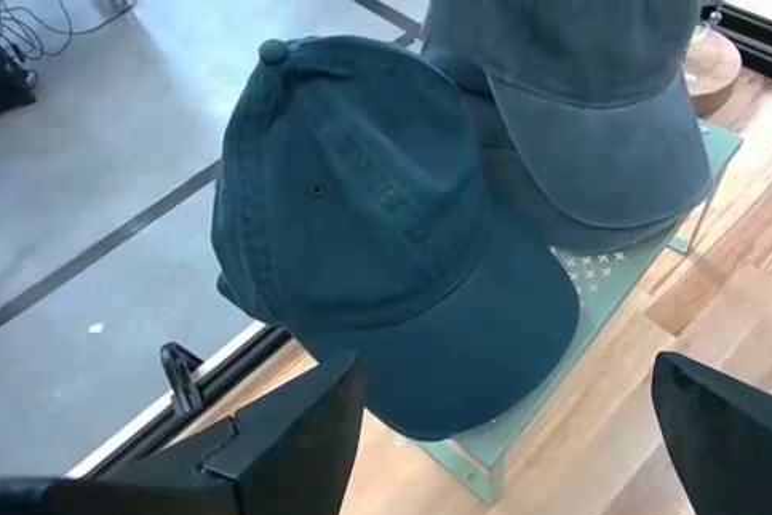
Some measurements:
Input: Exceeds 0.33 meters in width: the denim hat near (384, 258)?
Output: no
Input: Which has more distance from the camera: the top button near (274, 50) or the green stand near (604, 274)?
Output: green stand
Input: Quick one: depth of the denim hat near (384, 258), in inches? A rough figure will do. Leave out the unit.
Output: 11
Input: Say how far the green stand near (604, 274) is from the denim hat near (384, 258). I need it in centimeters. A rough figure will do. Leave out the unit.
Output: 16
